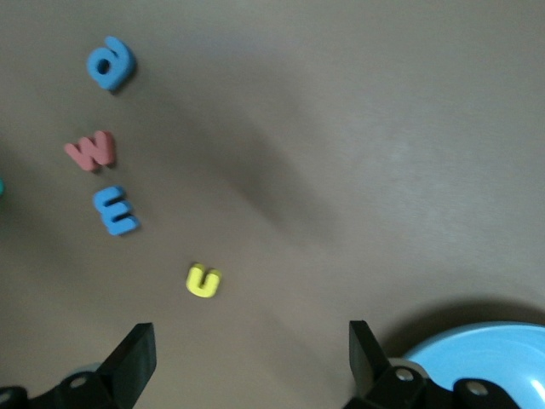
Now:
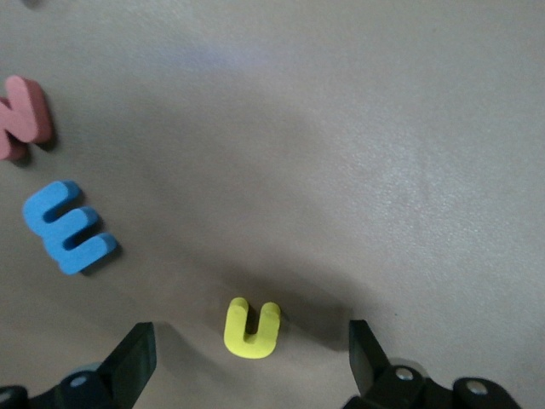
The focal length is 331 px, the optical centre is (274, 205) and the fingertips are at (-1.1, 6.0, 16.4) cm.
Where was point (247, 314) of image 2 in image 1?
[202, 273]
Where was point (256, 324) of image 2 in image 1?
[206, 279]
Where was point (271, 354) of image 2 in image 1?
[212, 297]
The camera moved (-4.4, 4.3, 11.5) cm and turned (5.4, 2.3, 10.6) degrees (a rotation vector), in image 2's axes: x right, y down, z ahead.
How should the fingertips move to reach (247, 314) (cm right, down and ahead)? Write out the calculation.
Match in image 1: (202, 273)
Lens distortion: small
With the camera's turn undone = (202, 273) rotated by (-5.4, -2.3, -10.6) degrees = (203, 321)
Shift in x = 203 - 247 = -44 px
Pixels from centre = 203 - 274 = -71 px
Depth = (focal length · move right - pixels from centre · move ahead) / shift = (331 · (-4.4) - (-71) · 11.5) / (-44) = (-1456.4 - (-816.5)) / (-44) = -639.9 / (-44) = 14.5 cm
Right of the camera = (x - centre x) · depth / focal length = (247 - 274) · 14.5 / 331 = -1.2 cm
Down from the camera = (y - centre y) · depth / focal length = (314 - 205) · 14.5 / 331 = 4.8 cm
From the fingertips = (right, down, depth) - fingertips = (-1.2, 4.8, 14.5) - (-1.1, 6.0, 16.4) = (-0.1, -1.2, -1.9) cm
Between the fingers? maybe
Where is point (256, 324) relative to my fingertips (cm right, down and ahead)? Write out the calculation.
Match in image 1: (206, 279)
Lens distortion: small
With the camera's turn undone = (206, 279) rotated by (-5.4, -2.3, -10.6) degrees = (208, 326)
Shift in x = 208 - 256 = -48 px
Pixels from centre = 208 - 274 = -66 px
Depth = (focal length · move right - pixels from centre · move ahead) / shift = (331 · (-4.4) - (-66) · 11.5) / (-48) = (-1456.4 - (-759)) / (-48) = -697.4 / (-48) = 14.5 cm
Right of the camera = (x - centre x) · depth / focal length = (256 - 274) · 14.5 / 331 = -0.8 cm
Down from the camera = (y - centre y) · depth / focal length = (324 - 205) · 14.5 / 331 = 5.2 cm
From the fingertips = (right, down, depth) - fingertips = (-0.8, 5.2, 14.5) - (-1.1, 6.0, 16.4) = (0.3, -0.8, -1.9) cm
Between the fingers? yes
